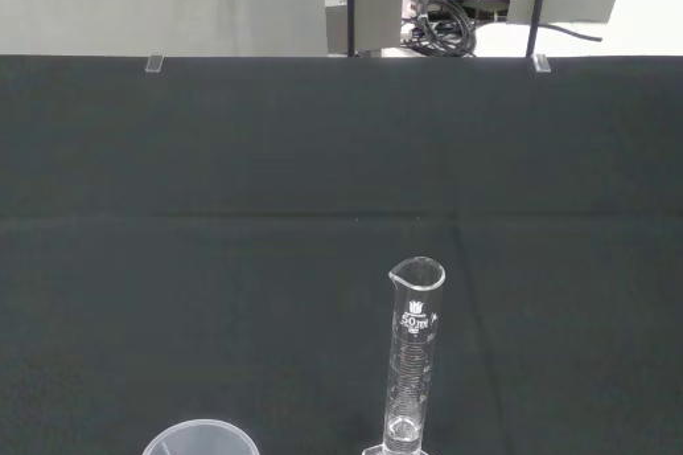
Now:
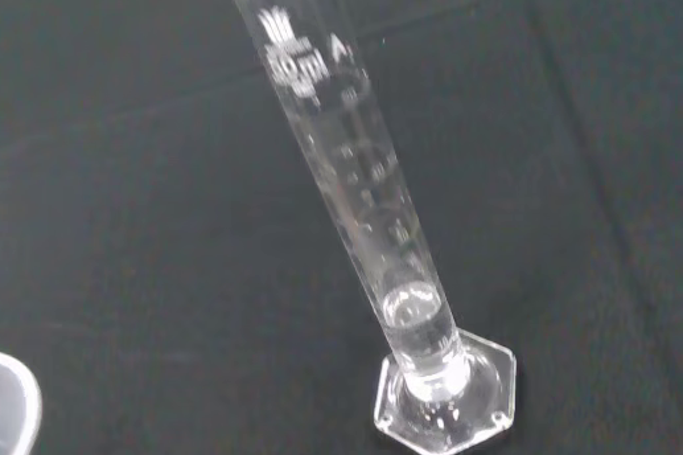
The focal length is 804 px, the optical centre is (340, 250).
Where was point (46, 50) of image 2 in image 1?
[76, 135]
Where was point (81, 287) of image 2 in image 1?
[137, 353]
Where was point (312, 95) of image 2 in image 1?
[415, 333]
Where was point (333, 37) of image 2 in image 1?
[434, 314]
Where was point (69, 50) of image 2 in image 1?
[98, 142]
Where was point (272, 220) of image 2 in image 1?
[281, 337]
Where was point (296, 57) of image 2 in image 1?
[417, 319]
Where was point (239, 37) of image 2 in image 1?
[247, 180]
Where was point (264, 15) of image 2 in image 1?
[412, 302]
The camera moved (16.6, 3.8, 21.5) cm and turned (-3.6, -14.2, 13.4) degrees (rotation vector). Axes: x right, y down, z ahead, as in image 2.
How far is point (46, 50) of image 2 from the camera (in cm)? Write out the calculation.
Match in image 1: (76, 135)
Lens distortion: small
With the camera's turn undone = (76, 135) rotated by (3.6, 14.2, -13.4) degrees = (257, 130)
Parallax in x = 257 - 46 = 211 px
Pixels from centre = 257 - 340 = -83 px
Depth = (focal length * move right - pixels from centre * move ahead) / parallax = (804 * 16.6 - (-83) * 21.5) / 211 = (13346.4 - (-1784.5)) / 211 = 15130.9 / 211 = 71.7 cm
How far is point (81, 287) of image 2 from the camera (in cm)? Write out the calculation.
Match in image 1: (137, 353)
Lens distortion: small
With the camera's turn undone = (137, 353) rotated by (3.6, 14.2, -13.4) degrees = (362, 320)
Parallax in x = 362 - 81 = 281 px
Pixels from centre = 362 - 340 = 22 px
Depth = (focal length * move right - pixels from centre * move ahead) / parallax = (804 * 16.6 - 22 * 21.5) / 281 = (13346.4 - 473) / 281 = 12873.4 / 281 = 45.8 cm
